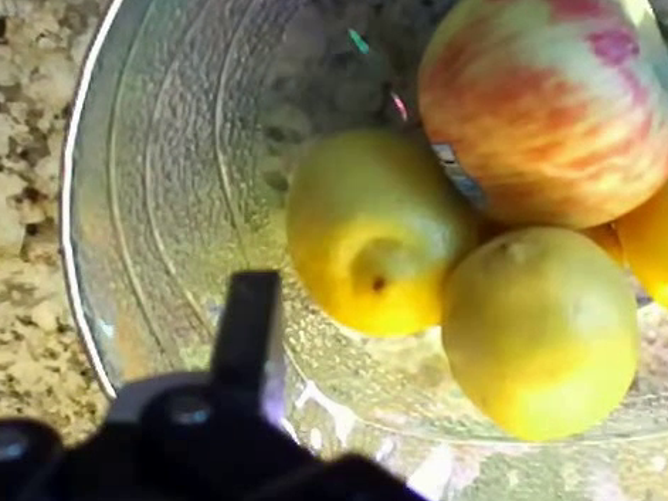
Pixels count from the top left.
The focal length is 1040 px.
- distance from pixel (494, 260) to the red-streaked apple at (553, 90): 0.052 m
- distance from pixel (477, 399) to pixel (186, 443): 0.209 m
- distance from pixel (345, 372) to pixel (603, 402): 0.129 m
